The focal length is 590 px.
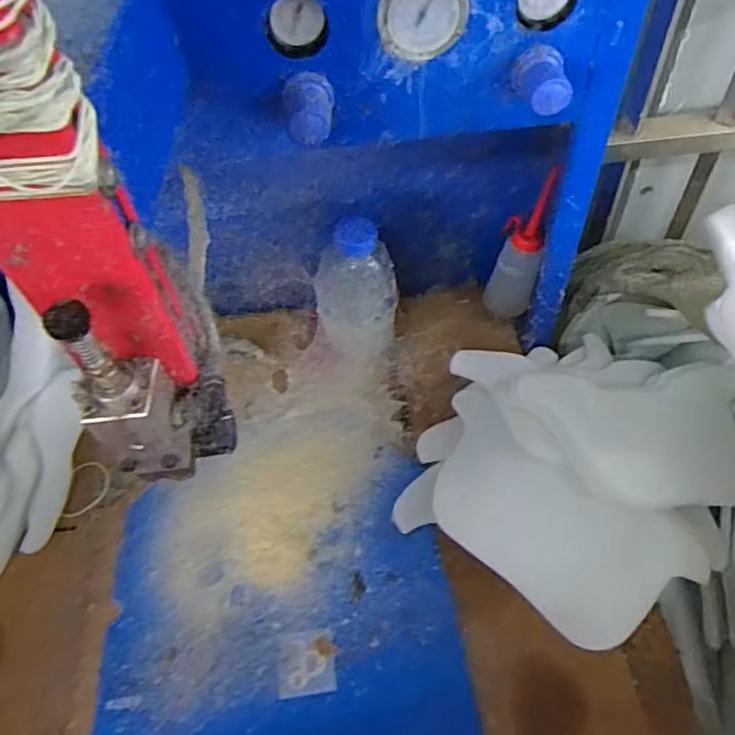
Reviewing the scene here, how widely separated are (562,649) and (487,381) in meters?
0.233

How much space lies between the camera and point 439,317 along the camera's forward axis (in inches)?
28.10

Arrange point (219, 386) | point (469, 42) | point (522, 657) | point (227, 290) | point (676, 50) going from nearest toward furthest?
point (219, 386), point (469, 42), point (522, 657), point (676, 50), point (227, 290)

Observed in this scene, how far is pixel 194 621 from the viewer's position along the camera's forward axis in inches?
21.30

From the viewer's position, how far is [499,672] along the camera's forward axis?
50.8cm

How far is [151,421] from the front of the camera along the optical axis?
306 millimetres

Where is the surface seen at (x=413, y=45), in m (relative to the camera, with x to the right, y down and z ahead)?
(0.031, -0.216, 0.375)

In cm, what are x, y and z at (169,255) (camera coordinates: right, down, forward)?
(-10.9, -6.2, 31.9)

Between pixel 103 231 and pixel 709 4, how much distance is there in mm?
600

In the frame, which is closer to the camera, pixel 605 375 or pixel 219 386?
pixel 219 386

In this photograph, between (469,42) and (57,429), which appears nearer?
(469,42)

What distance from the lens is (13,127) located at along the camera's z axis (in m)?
0.193

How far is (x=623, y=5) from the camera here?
371mm

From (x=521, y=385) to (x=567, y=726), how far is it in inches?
10.49

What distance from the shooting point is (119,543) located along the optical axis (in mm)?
581

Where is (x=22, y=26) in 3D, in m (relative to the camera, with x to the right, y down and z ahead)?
(-0.112, -0.111, 0.179)

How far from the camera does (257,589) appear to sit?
551 millimetres

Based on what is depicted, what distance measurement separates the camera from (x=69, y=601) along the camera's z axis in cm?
55.1

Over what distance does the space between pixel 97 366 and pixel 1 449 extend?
38.0 cm

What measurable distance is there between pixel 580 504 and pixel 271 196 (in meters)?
0.419

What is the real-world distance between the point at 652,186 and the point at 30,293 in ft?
2.304

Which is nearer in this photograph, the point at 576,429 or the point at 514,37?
the point at 514,37

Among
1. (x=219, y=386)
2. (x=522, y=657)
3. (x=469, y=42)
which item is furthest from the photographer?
(x=522, y=657)
